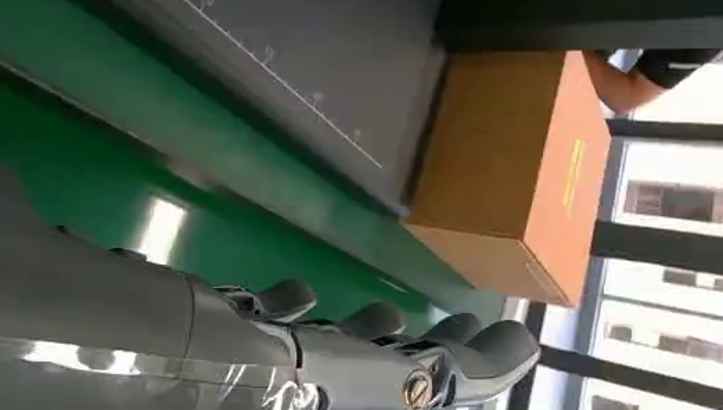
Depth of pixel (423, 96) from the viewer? 48.6 cm
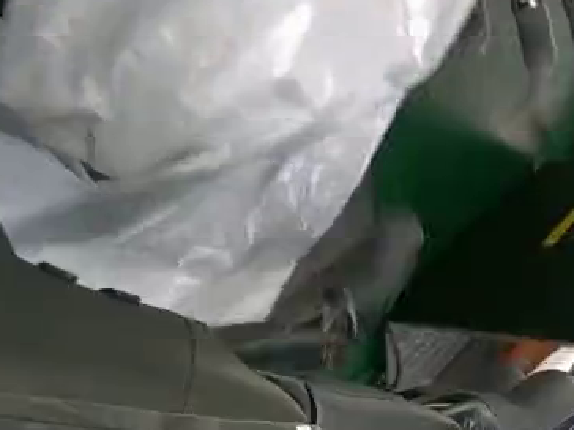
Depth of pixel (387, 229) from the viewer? 57.3 cm
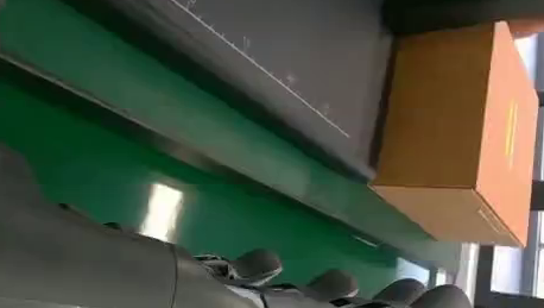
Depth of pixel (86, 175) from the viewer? 31.5 cm
